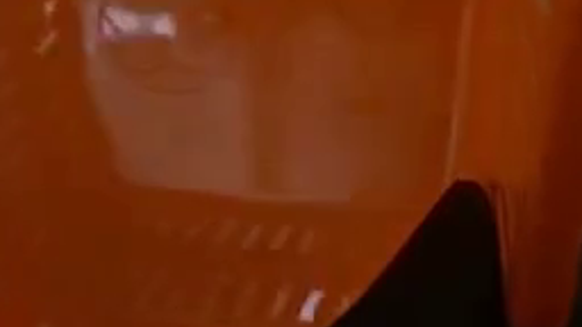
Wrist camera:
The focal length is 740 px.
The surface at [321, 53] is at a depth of 15 centimeters.
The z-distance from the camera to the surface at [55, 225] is 18 centimeters.
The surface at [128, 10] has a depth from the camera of 16 centimeters.
